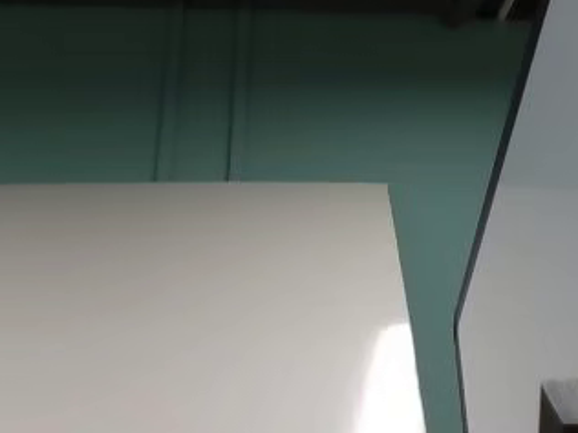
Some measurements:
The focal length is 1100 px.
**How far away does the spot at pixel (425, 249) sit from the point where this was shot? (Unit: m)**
about 1.933 metres

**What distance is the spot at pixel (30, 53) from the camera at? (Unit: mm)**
about 2244 millimetres

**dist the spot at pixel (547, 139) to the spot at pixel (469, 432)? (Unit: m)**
about 0.350 metres

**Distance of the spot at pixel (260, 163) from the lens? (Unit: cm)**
about 205.3 centimetres

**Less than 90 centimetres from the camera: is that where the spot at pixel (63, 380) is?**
no

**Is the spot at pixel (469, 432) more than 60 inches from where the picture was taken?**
no

